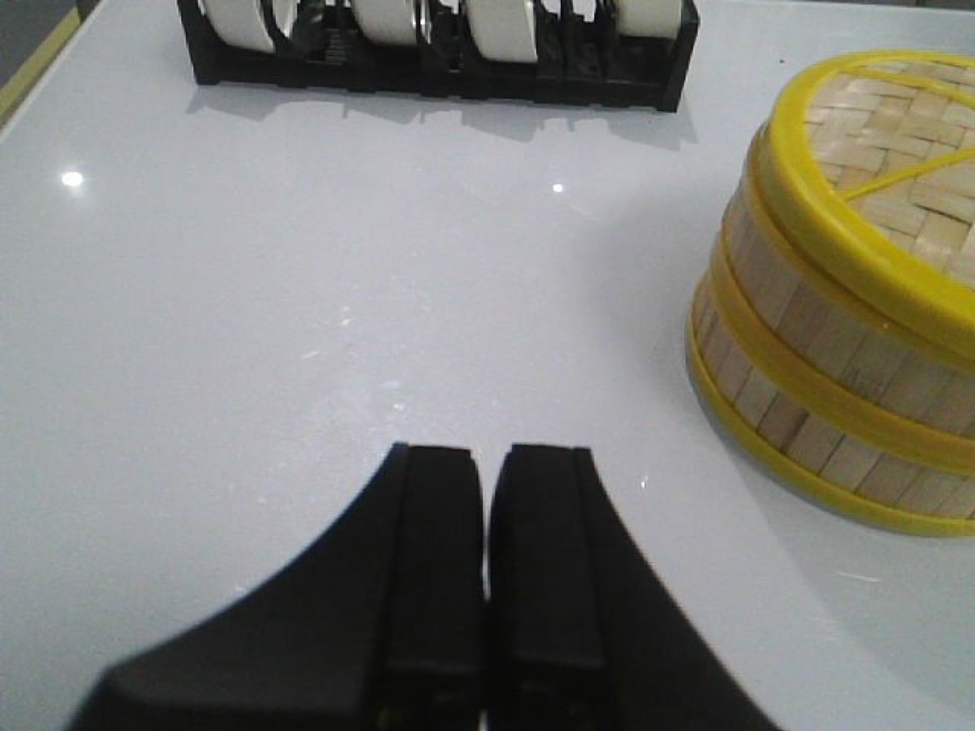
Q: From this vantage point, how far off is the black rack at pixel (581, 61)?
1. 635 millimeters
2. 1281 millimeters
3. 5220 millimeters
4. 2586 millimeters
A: 1
